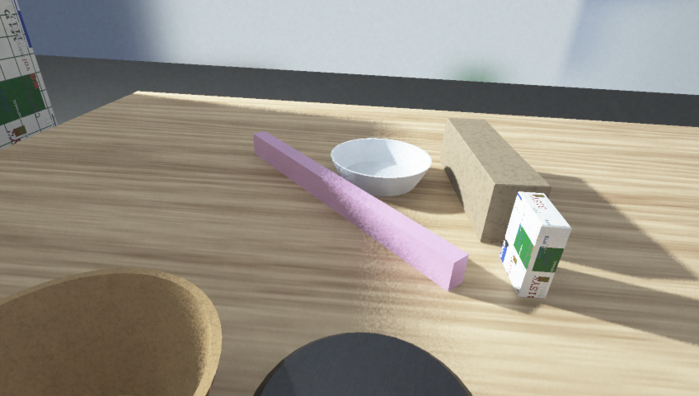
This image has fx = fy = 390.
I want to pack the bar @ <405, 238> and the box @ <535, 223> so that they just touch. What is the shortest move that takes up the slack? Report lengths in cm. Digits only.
3.2
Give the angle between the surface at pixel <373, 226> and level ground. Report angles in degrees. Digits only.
90
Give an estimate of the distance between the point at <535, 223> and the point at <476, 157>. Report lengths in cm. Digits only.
9.6
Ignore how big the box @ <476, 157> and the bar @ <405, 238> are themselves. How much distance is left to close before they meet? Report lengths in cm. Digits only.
4.7
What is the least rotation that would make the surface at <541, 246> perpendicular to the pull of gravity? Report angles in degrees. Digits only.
90
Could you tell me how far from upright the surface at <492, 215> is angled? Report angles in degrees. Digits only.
0
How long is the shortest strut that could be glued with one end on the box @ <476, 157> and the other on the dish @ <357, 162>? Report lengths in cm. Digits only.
2.2
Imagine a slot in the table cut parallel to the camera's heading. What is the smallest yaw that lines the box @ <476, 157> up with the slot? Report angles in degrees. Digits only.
1
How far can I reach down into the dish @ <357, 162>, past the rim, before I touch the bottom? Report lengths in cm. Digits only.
2.1
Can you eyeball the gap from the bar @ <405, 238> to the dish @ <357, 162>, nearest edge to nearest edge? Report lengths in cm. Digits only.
1.0
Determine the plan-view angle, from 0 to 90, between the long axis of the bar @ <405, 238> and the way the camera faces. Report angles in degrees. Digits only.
40
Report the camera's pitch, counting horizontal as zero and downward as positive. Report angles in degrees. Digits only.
29
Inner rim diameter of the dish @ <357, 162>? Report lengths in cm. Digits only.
9.1
